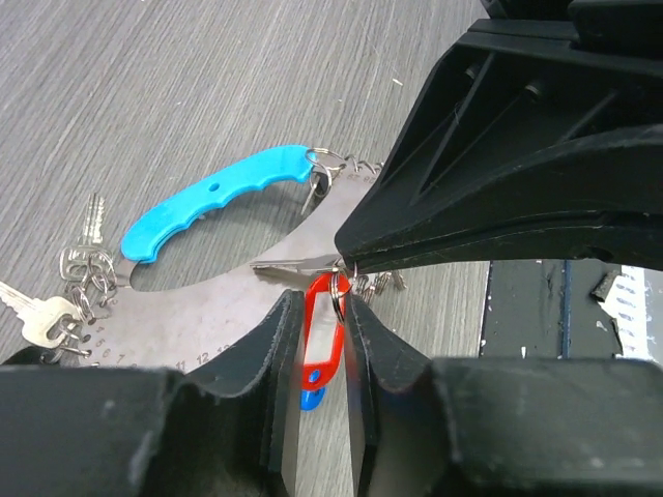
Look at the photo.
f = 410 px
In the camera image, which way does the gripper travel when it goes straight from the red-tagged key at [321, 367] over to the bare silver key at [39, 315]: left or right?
left
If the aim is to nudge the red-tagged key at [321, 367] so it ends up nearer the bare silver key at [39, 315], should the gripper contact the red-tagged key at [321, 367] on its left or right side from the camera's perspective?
right
